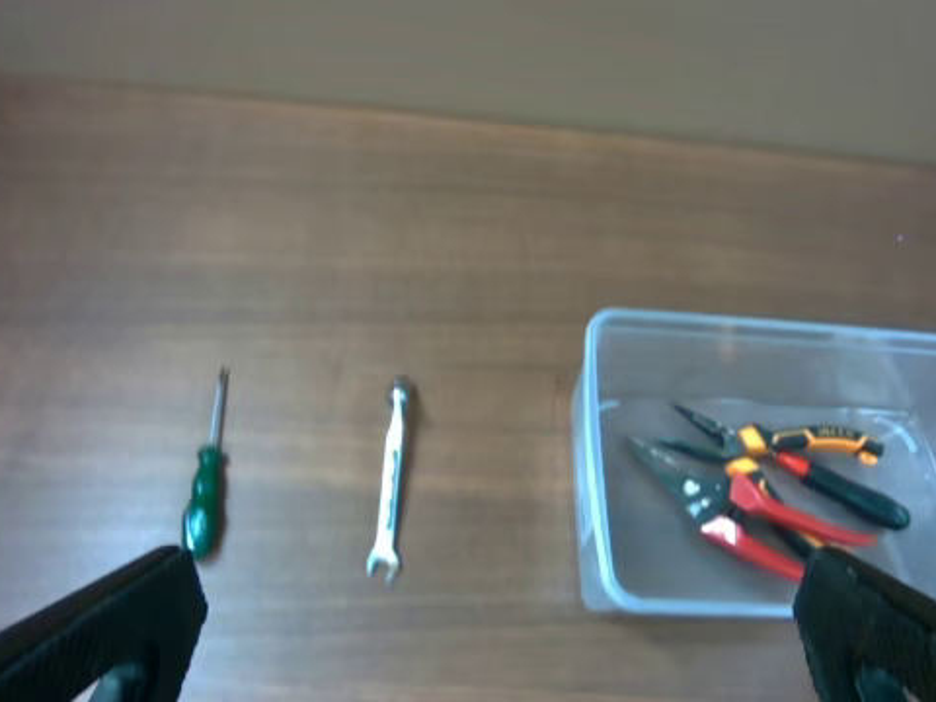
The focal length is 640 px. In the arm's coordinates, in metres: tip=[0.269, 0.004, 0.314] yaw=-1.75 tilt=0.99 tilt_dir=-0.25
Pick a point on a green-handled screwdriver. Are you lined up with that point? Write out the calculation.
Green-handled screwdriver: pixel (205, 507)
Where the gripper would land, going straight down: (441, 686)
Error right in the picture ≈ -0.156 m
Error up in the picture ≈ 0.099 m
Picture right, in the arm's axes = (cos(yaw), sin(yaw)) = (cos(-1.75), sin(-1.75)) = (-0.178, -0.984)
Picture up, in the arm's axes = (-sin(yaw), cos(yaw)) = (0.984, -0.178)
Move = error right * picture right + error up * picture up = -0.156 * (-0.178, -0.984) + 0.099 * (0.984, -0.178) = (0.125, 0.136) m
New position = tip + move = (0.269, 0.004) + (0.125, 0.136) = (0.394, 0.140) m
Length of the move = sqrt(0.125^2 + 0.136^2) = 0.185 m
Lined up (within 0.02 m)? 0.185 >= 0.02, so no
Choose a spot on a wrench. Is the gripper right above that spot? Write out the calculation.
Wrench: pixel (383, 554)
Where the gripper would land, going straight down: (441, 686)
Error right in the picture ≈ -0.042 m
Error up in the picture ≈ 0.076 m
Picture right, in the arm's axes = (cos(yaw), sin(yaw)) = (cos(-1.75), sin(-1.75)) = (-0.178, -0.984)
Picture up, in the arm's axes = (-sin(yaw), cos(yaw)) = (0.984, -0.178)
Move = error right * picture right + error up * picture up = -0.042 * (-0.178, -0.984) + 0.076 * (0.984, -0.178) = (0.082, 0.028) m
New position = tip + move = (0.269, 0.004) + (0.082, 0.028) = (0.351, 0.032) m
Length of the move = sqrt(0.082^2 + 0.028^2) = 0.087 m
Lined up (within 0.02 m)? 0.087 >= 0.02, so no
